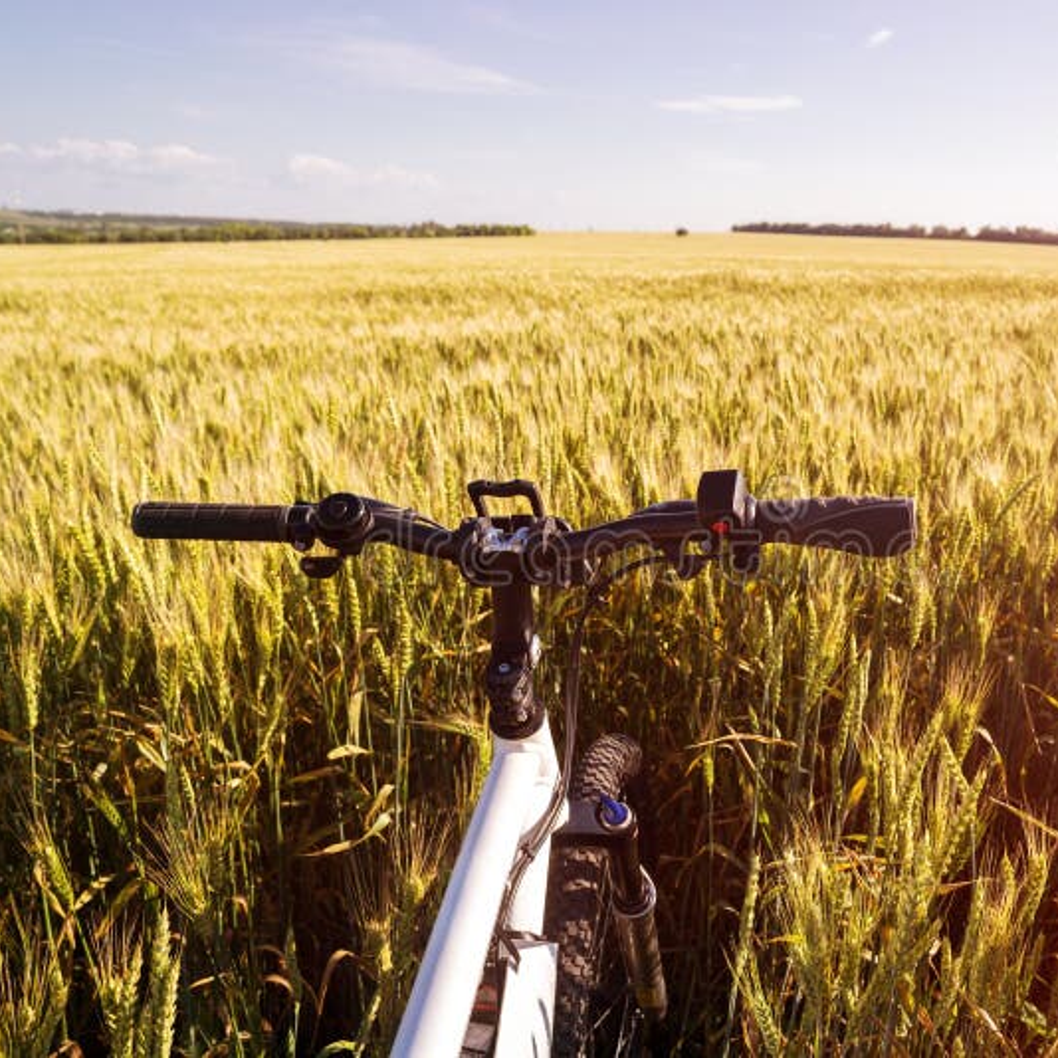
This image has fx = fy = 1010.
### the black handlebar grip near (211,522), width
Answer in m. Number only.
0.031

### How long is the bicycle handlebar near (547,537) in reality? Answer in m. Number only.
0.615

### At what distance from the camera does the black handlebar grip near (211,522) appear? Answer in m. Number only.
0.883

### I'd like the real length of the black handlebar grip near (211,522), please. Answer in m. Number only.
0.137

